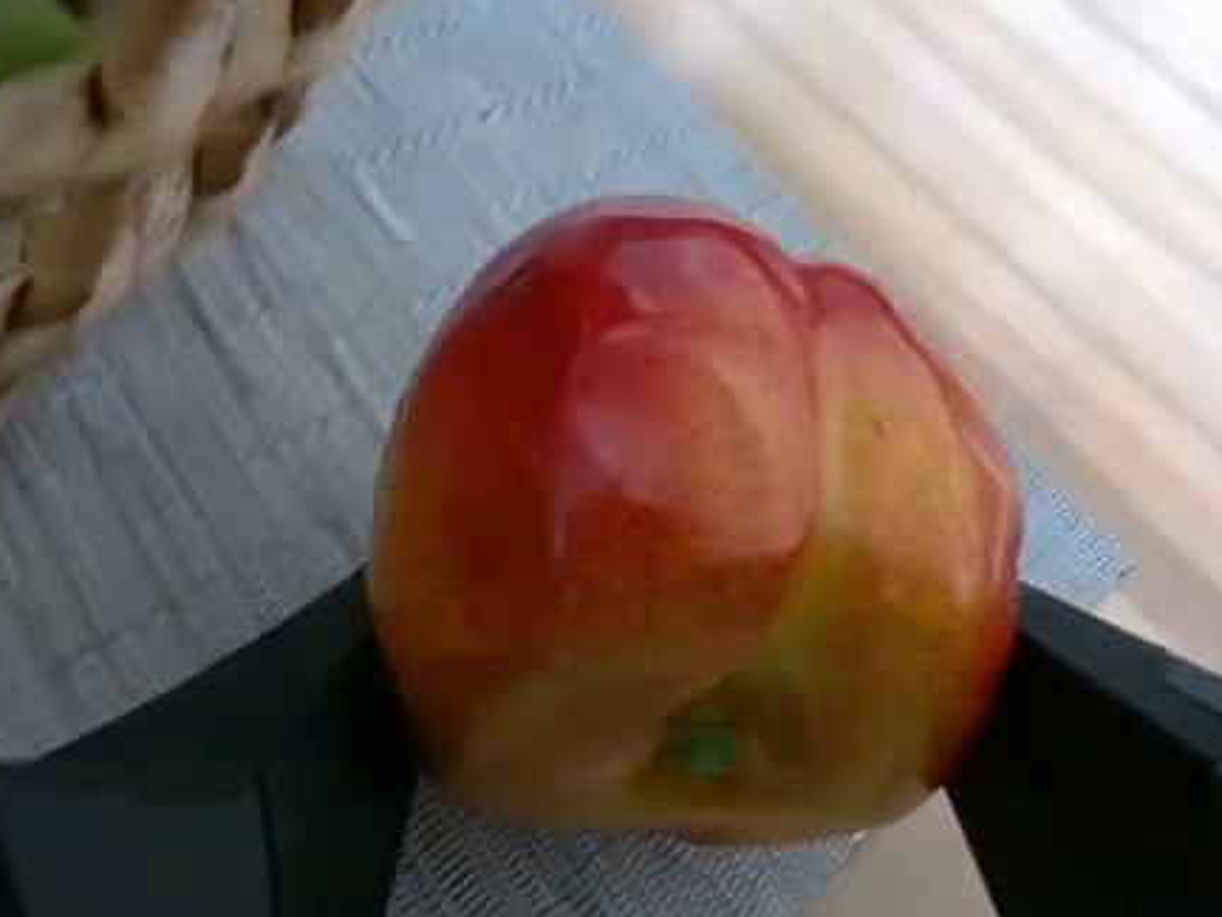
<question>Can I get the width of the red-orange fruit @ (691, 513)?</question>
<answer>approximately 2in</answer>
